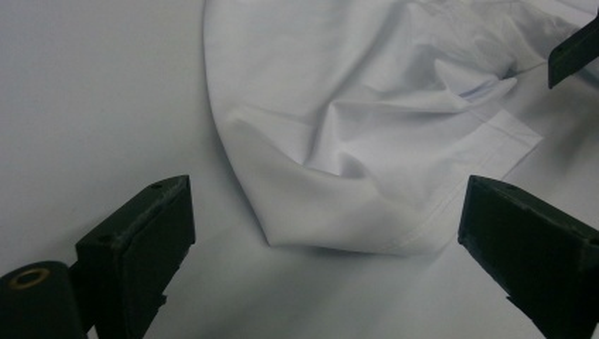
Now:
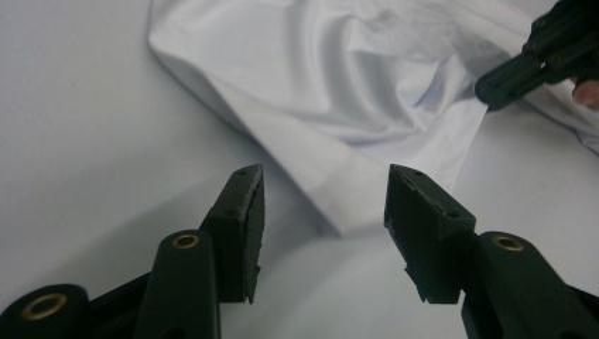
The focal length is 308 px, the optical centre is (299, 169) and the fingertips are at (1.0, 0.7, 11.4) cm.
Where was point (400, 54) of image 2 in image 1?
[460, 37]
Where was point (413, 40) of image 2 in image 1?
[473, 21]
